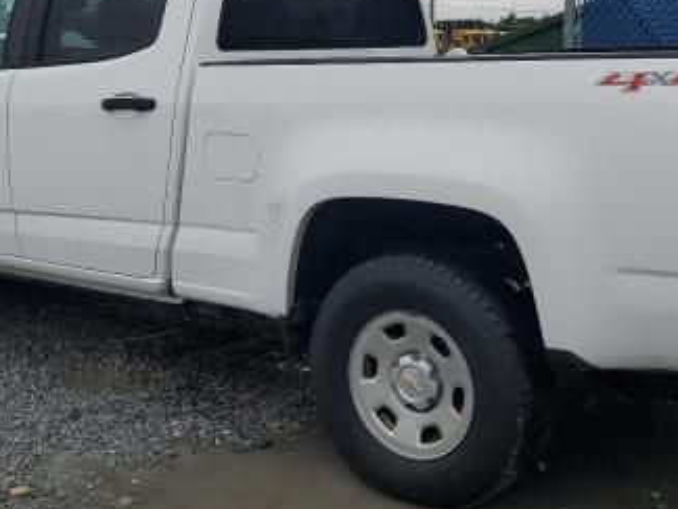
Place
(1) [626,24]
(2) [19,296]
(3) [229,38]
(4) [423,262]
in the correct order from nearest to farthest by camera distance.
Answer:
1. (4) [423,262]
2. (3) [229,38]
3. (2) [19,296]
4. (1) [626,24]

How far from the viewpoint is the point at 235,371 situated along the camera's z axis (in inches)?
212

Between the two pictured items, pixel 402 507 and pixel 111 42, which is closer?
pixel 402 507

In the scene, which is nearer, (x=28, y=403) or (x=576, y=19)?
(x=28, y=403)

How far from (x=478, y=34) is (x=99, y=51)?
1179 centimetres

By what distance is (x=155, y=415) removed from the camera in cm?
479

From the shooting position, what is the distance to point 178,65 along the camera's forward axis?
14.2 feet

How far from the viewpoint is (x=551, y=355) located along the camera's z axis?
3.44 meters

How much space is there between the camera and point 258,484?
412cm

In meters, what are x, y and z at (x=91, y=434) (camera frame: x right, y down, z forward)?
(-0.99, 0.71, 4.58)

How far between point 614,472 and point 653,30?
4553 mm

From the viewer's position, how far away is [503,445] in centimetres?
357

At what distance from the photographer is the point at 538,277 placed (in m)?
3.37

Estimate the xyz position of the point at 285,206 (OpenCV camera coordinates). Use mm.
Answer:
(-186, -169, 3948)

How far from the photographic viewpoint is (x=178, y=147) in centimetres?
429

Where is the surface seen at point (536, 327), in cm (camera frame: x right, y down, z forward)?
(64, 24, 368)

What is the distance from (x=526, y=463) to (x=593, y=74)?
1289 millimetres

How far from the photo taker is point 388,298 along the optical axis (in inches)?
147

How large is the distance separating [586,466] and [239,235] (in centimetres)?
157

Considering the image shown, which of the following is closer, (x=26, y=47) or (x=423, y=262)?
(x=423, y=262)

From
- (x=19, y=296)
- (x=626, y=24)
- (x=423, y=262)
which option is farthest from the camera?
(x=626, y=24)

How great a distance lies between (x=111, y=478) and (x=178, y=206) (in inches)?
40.6

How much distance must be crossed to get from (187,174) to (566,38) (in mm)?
4769
